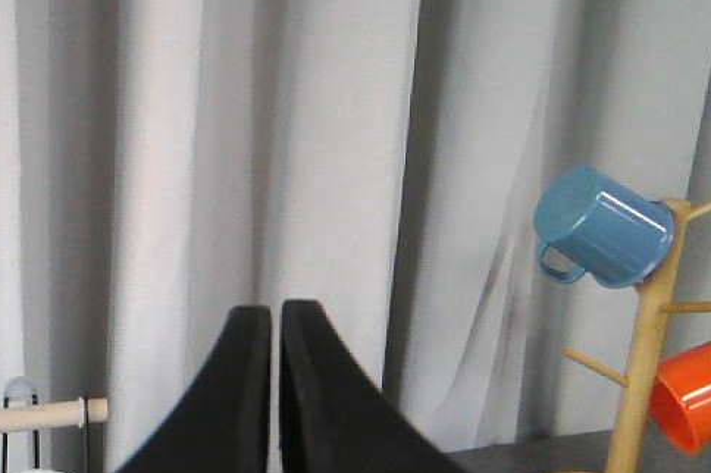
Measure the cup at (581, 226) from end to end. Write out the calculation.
True size ≈ 9.8 cm
Edges: (538, 205), (656, 265)
Size in pixels = √((656 - 538)² + (265 - 205)²) = 132 px
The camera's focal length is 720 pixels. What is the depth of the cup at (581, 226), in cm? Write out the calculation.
Distance from the camera = focal length × true size / size in pixels = 720 × 9.8 / 132 = 53.5 cm
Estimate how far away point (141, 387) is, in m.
0.58
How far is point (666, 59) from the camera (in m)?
0.65
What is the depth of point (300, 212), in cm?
60.8
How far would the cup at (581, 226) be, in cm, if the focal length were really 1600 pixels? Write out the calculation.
Distance from the camera = focal length × true size / size in pixels = 1600 × 9.8 / 132 = 118.8 cm
